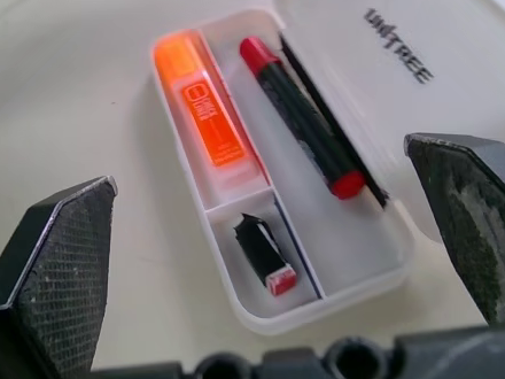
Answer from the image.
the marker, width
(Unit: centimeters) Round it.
2 centimetres, roughly.
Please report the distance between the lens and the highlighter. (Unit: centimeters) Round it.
Roughly 25 centimetres from the viewpoint.
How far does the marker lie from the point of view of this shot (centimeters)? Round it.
That's 24 centimetres.
